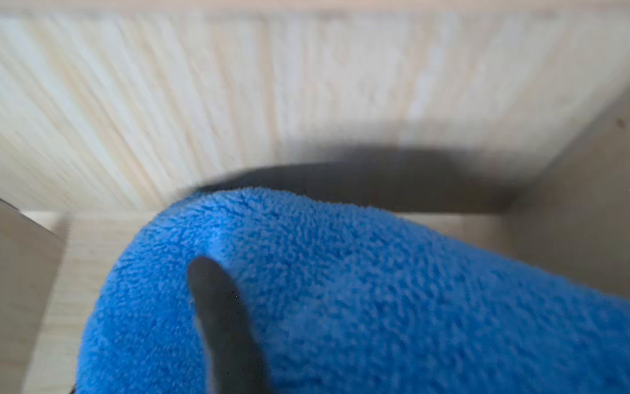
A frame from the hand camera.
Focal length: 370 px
Question: Distance of the surface at (26, 265) from the lens?
Answer: approx. 5.7 in

Question: Find the distance between the surface at (499, 170) and the camera.
Answer: approx. 4.8 in

Question: Compute the norm of the vector from the surface at (253, 83) to the surface at (16, 346).
Answer: approx. 5.5 in

Question: How far is the surface at (253, 83) from me, looking through this camera?
Answer: approx. 3.4 in

Question: How much is the distance from the surface at (26, 265) to the surface at (109, 24)?
Answer: approx. 4.6 in

Question: what's the real distance the surface at (285, 161) to the surface at (499, 170)
Answer: approx. 2.8 in

Question: Let me know the depth of the surface at (285, 161).
Answer: approx. 4.6 in

